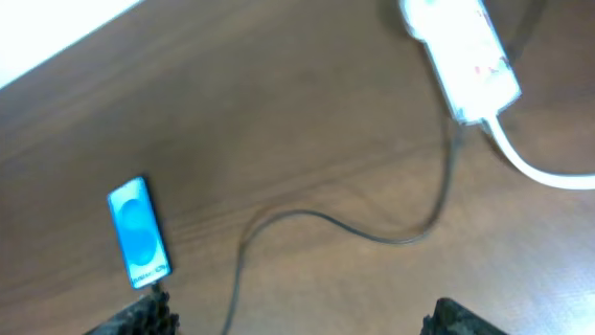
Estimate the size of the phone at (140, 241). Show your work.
Physical size ≈ 15.8 cm
Edge pixels: (124, 183), (152, 282)
Size in pixels = sqrt((152 - 124)^2 + (282 - 183)^2) = 103 px
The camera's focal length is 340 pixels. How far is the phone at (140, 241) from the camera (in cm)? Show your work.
Distance from the camera = focal length * physical size / size in pixels = 340 * 15.8 / 103 = 52.2 cm
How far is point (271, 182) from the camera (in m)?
0.45
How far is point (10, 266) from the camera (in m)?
0.60
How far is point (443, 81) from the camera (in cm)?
37.7
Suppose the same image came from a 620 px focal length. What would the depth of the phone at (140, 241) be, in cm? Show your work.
Distance from the camera = focal length * physical size / size in pixels = 620 * 15.8 / 103 = 95.1 cm
